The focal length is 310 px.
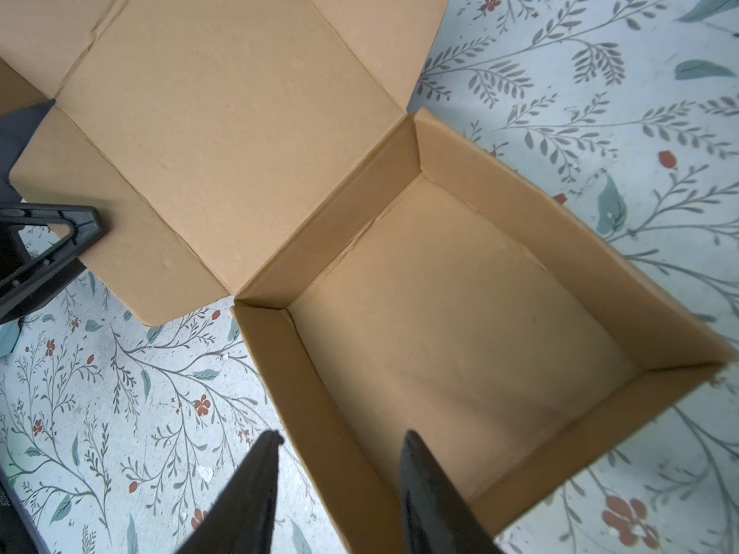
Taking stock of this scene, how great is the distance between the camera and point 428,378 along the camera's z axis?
18.6 cm

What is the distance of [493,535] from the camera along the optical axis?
5.02 inches

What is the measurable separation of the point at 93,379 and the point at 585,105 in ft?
1.470

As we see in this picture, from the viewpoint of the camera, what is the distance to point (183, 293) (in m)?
0.178

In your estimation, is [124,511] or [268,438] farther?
[124,511]

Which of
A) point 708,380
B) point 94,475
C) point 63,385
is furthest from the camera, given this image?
point 63,385

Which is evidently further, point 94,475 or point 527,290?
point 94,475

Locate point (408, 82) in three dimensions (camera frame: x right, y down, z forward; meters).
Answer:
(0.019, -0.092, 0.158)

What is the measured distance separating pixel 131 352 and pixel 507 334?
31.5 centimetres

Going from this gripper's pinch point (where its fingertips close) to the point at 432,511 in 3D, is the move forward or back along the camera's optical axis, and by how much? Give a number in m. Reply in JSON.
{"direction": "back", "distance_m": 0.025}

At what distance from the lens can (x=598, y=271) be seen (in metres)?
0.138

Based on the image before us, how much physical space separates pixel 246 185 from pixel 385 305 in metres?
0.107

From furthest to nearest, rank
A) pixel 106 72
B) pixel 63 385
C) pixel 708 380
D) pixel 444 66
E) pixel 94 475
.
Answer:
pixel 63 385, pixel 94 475, pixel 444 66, pixel 106 72, pixel 708 380

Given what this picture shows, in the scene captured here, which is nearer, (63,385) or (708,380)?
(708,380)

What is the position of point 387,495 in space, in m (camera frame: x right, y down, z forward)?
(0.009, 0.113, 0.177)

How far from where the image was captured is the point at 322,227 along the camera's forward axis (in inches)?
7.18

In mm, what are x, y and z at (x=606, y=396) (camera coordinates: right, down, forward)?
(110, 52, 159)

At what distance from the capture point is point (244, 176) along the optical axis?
0.167 m

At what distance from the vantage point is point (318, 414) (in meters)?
0.177

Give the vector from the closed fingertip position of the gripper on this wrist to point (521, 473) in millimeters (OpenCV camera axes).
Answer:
(81, 37, 60)

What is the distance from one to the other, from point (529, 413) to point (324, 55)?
0.201 m

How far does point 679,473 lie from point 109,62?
13.24 inches

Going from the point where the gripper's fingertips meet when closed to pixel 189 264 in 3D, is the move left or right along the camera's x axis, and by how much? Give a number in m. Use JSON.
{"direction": "left", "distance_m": 0.097}

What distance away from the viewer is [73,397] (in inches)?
11.34

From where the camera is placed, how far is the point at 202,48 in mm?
158

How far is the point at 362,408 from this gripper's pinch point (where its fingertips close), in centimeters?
10.2

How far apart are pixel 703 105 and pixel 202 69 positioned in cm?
26.0
